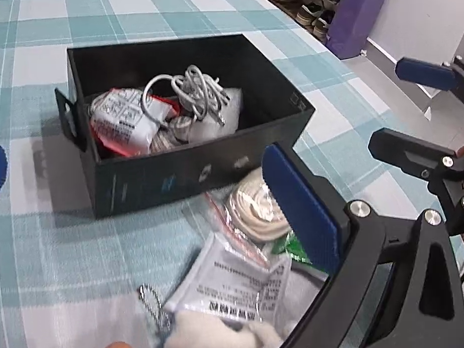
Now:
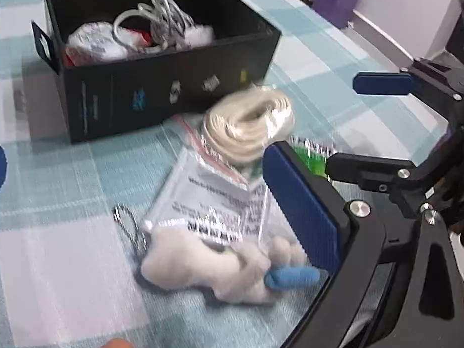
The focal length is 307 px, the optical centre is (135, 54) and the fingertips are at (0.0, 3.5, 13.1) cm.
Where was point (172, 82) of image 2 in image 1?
[203, 166]
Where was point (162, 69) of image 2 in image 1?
[195, 155]
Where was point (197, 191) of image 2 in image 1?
[220, 273]
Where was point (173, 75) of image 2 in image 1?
[205, 160]
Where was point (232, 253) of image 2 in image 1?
[249, 331]
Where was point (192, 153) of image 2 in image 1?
[218, 236]
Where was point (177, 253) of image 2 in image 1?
[199, 334]
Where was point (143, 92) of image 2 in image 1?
[174, 177]
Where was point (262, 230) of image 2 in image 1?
[278, 305]
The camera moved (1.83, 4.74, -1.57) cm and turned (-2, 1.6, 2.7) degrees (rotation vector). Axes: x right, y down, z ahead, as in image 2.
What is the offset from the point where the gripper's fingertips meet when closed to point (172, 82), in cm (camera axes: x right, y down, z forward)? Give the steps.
Same point in image 1: (203, 166)
Lens distortion: too large to triangulate
Depth ≈ 21.5 cm
Right of the camera = (x − centre x) × depth ÷ focal length = (172 − 135) × 21.5 ÷ 307 = 2.6 cm
Down from the camera = (y − centre y) × depth ÷ focal length = (82 − 54) × 21.5 ÷ 307 = 2.0 cm
From the fingertips = (right, down, depth) − fingertips = (2.6, 2.0, 21.5) − (0.0, 3.5, 13.1) = (2.6, -1.5, 8.4) cm
Would the fingertips close on that exact spot? no
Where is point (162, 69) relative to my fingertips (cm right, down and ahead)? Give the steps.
Same point in image 1: (195, 155)
Lens distortion: too large to triangulate
Depth ≈ 20.5 cm
Right of the camera = (x − centre x) × depth ÷ focal length = (162 − 135) × 20.5 ÷ 307 = 1.8 cm
Down from the camera = (y − centre y) × depth ÷ focal length = (69 − 54) × 20.5 ÷ 307 = 1.0 cm
From the fingertips = (right, down, depth) − fingertips = (1.8, 1.0, 20.5) − (0.0, 3.5, 13.1) = (1.8, -2.5, 7.4) cm
Would the fingertips close on that exact spot? no
